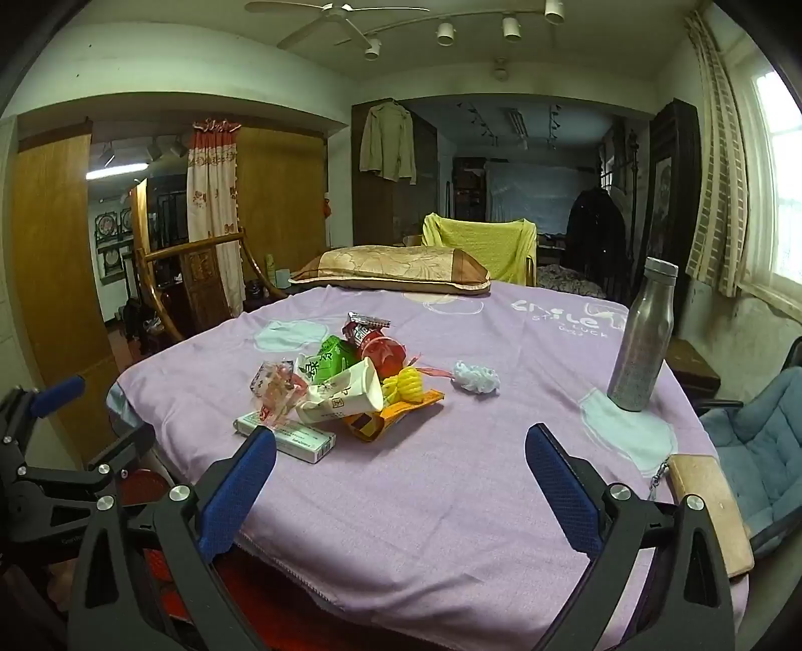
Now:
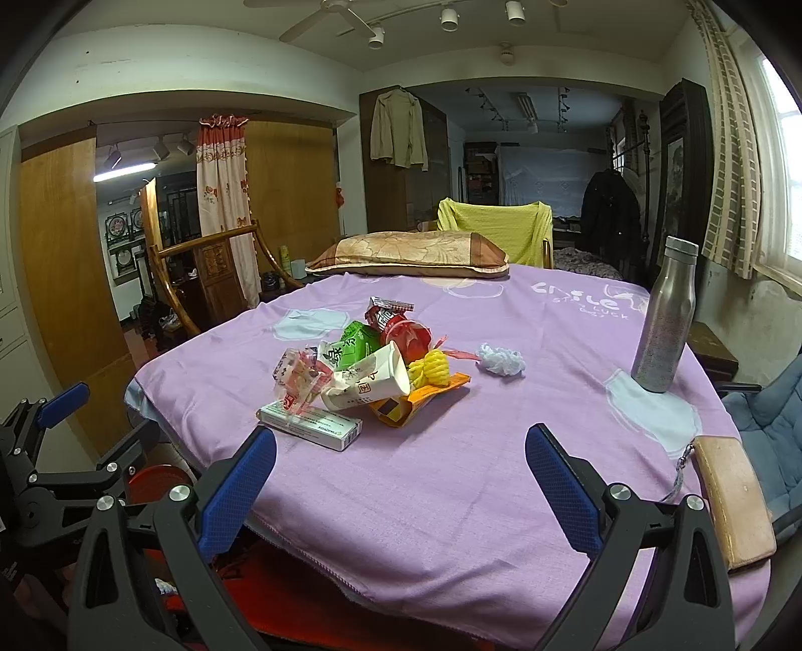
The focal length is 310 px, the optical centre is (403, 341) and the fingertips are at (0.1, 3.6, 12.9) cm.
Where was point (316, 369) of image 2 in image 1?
[292, 383]
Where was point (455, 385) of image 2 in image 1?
[428, 402]
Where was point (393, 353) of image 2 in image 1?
[366, 370]
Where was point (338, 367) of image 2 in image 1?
[313, 381]
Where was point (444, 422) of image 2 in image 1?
[417, 438]
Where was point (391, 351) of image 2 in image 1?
[365, 368]
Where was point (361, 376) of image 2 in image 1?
[335, 391]
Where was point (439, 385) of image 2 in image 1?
[412, 402]
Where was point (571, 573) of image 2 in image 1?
[538, 589]
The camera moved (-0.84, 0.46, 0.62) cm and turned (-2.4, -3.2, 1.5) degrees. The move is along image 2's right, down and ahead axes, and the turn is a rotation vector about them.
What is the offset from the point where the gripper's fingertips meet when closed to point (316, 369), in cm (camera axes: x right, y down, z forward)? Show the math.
In image 1: (292, 383)
Lens distortion: small
Corrected for the turn = (292, 383) rotated by (2.4, 3.2, -1.5) degrees = (313, 372)
Shift in x = 313 - 316 = -3 px, too small to triangulate
Depth by eye: about 31.2 cm
Right of the camera: about -9.0 cm
Down from the camera: about 2.9 cm
Offset = (right, down, depth) - fingertips = (-9.0, 2.9, 31.2) - (0.1, 3.6, 12.9) = (-9.1, -0.7, 18.3) cm
Would the fingertips close on that exact spot? no
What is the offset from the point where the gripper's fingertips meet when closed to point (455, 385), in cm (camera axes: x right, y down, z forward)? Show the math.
In image 1: (428, 402)
Lens distortion: small
Corrected for the turn = (428, 402) rotated by (2.4, 3.2, -1.5) degrees = (447, 388)
Shift in x = 447 - 455 = -8 px, too small to triangulate
Depth by eye: about 34.7 cm
Right of the camera = (x - centre x) * depth / focal length = (455 - 403) * 34.7 / 310 = 5.8 cm
Down from the camera = (y - centre y) * depth / focal length = (385 - 341) * 34.7 / 310 = 4.9 cm
Offset = (right, down, depth) - fingertips = (5.8, 4.9, 34.7) - (0.1, 3.6, 12.9) = (5.7, 1.3, 21.8) cm
Would the fingertips close on that exact spot? no
